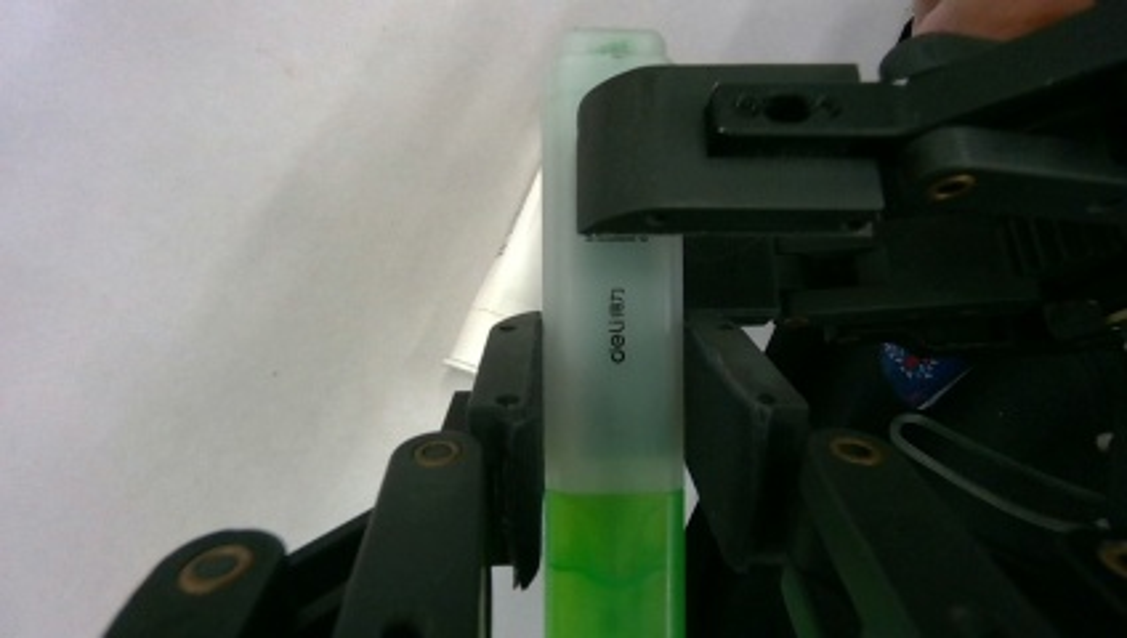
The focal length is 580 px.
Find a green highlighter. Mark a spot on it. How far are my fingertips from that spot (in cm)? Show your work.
Where the fingertips would meet: at (612, 357), depth: about 11.4 cm
Green highlighter: at (612, 275), depth: about 8.5 cm
Forward = object depth - fingertip depth = 8.5 - 11.4 = -2.9 cm
Right of the fingertips: about -0.2 cm
Down from the fingertips: about -1.4 cm
Distance = sqrt(forward^2 + right^2 + down^2) = sqrt((-2.9)^2 + (-0.2)^2 + (-1.4)^2) = 3.2 cm
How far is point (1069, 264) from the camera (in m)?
0.094
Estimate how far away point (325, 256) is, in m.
0.175
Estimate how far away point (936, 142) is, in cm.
6.0
